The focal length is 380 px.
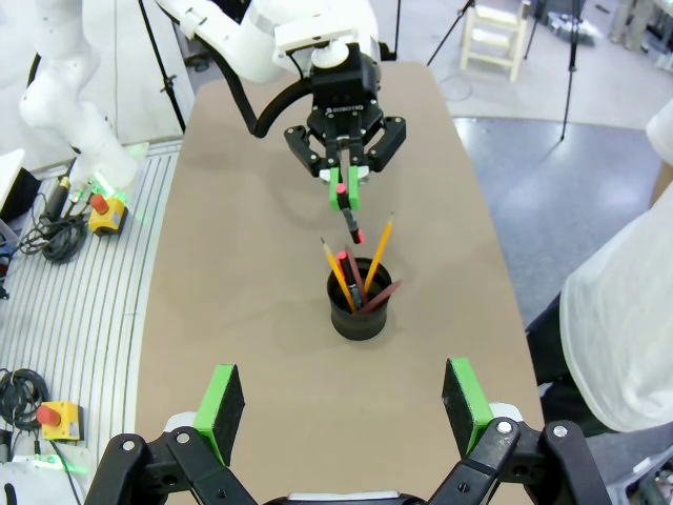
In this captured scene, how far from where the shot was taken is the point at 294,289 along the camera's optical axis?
1.936ft

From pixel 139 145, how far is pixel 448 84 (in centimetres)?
209.7

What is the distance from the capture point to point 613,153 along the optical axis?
79.15 inches

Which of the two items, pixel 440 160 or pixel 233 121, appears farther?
pixel 233 121

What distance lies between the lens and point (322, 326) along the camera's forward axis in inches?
21.97

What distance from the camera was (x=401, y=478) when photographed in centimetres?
44.4

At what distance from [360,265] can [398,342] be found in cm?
12.7

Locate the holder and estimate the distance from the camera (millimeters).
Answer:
(363, 307), 466 millimeters

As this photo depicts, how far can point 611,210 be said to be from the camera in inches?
70.03

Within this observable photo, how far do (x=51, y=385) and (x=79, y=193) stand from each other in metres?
0.488

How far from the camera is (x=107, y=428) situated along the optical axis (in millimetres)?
600

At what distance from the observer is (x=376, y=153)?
380 millimetres

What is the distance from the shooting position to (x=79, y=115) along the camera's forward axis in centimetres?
68.3

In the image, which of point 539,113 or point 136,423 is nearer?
point 136,423

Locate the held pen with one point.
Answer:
(349, 221)

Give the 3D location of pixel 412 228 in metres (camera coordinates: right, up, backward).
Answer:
(0.125, 0.060, -0.638)

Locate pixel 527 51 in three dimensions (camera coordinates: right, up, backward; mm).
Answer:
(1575, 1781, -2571)

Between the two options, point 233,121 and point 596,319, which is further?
point 233,121

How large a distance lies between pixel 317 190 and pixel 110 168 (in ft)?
1.860
